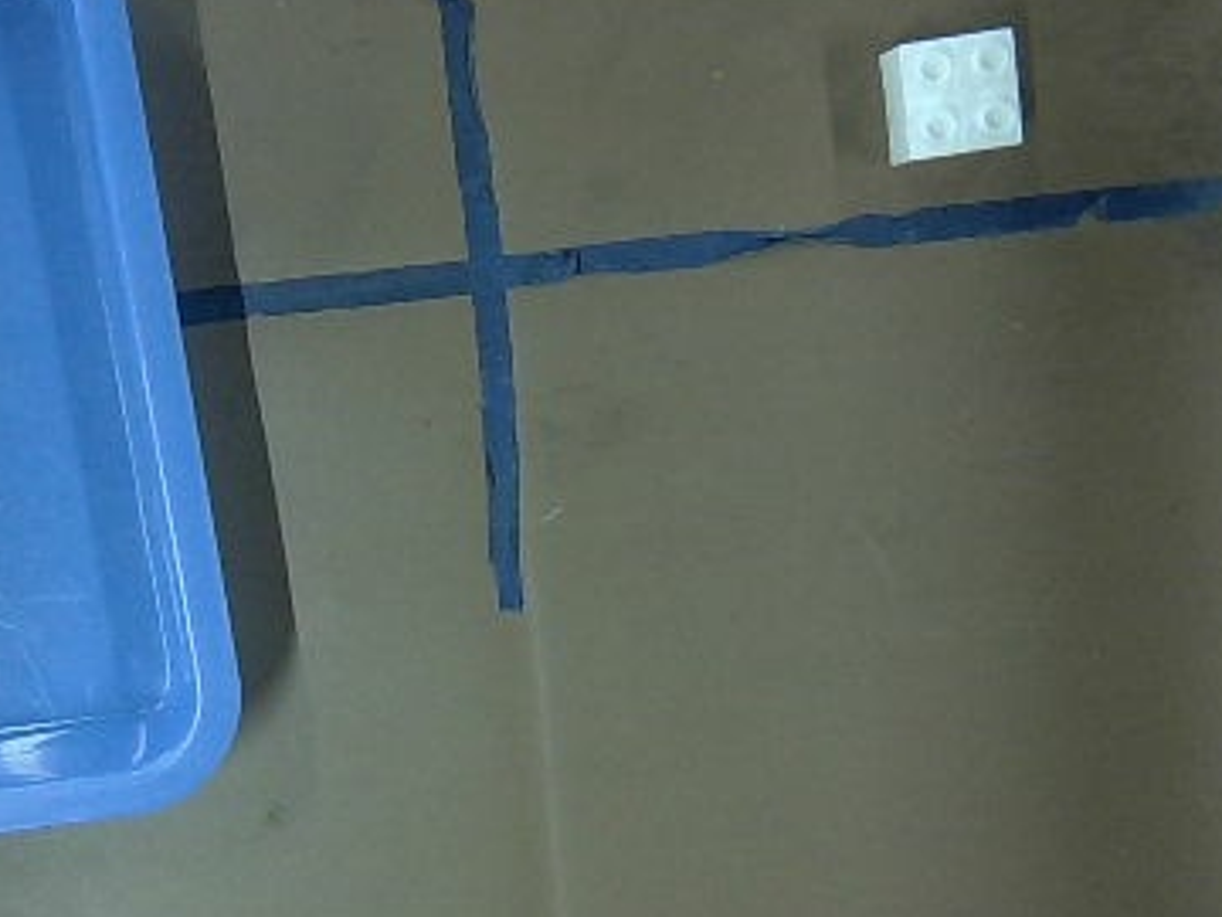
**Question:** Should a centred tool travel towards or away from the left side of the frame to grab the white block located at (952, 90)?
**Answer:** away from

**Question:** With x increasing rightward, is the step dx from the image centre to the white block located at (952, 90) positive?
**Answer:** yes

